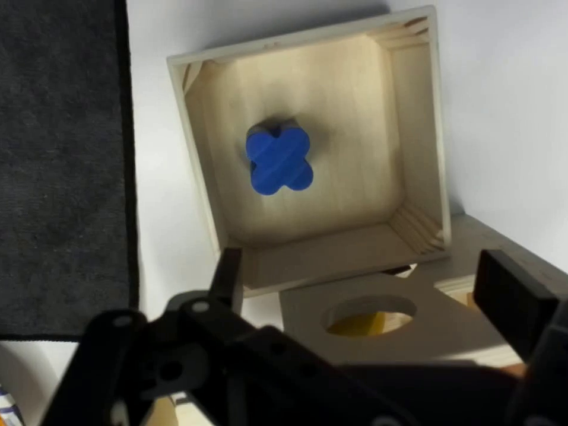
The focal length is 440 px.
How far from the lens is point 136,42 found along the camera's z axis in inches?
10.06

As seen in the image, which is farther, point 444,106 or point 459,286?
point 444,106

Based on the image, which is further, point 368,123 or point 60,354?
point 60,354

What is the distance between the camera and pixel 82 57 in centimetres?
25.4

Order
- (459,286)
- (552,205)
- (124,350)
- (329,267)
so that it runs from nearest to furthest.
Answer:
(124,350)
(459,286)
(329,267)
(552,205)

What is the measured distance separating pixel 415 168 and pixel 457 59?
75mm

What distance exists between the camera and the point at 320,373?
8.4 centimetres

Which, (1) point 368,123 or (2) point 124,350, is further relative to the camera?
(1) point 368,123

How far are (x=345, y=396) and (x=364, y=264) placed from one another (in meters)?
0.184

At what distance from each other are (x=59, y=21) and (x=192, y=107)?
97 mm

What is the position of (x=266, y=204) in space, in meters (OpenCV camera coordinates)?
(-0.012, -0.005, 0.295)

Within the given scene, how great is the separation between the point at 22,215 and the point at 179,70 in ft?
0.510

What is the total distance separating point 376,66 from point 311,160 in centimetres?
7.1

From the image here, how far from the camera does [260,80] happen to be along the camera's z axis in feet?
0.879

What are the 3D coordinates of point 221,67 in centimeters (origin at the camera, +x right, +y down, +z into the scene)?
(-3.8, -8.8, 26.3)

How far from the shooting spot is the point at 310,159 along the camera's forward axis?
0.941 feet

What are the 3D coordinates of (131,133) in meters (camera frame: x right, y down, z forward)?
(-0.096, -0.050, 0.272)

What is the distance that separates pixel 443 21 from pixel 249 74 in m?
0.122

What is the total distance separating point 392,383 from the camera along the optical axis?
9.0cm

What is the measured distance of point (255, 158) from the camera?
0.792 ft

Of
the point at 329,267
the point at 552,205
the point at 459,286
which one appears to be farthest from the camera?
the point at 552,205

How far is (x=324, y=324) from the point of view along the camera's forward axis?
223 millimetres

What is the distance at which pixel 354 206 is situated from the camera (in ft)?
0.984
